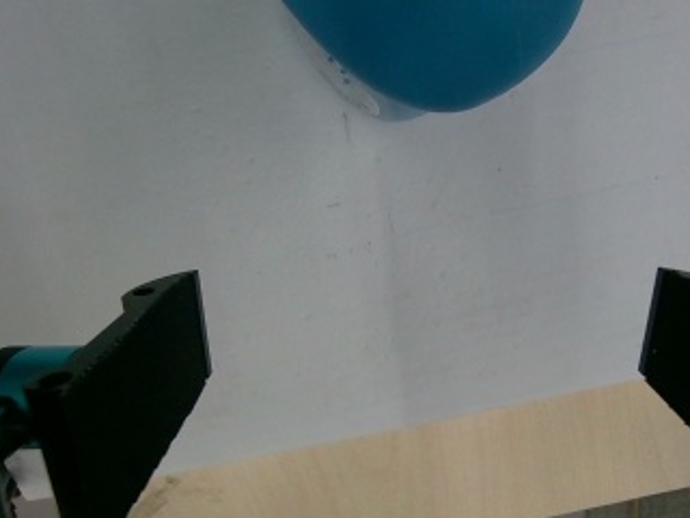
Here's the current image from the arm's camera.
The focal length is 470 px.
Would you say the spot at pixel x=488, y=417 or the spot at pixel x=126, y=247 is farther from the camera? spot at pixel x=488, y=417
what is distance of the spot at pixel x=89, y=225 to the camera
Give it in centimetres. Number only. 24.8
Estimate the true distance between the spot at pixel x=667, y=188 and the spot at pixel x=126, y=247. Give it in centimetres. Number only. 29.2
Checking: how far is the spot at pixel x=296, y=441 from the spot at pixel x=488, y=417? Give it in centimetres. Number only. 12.6
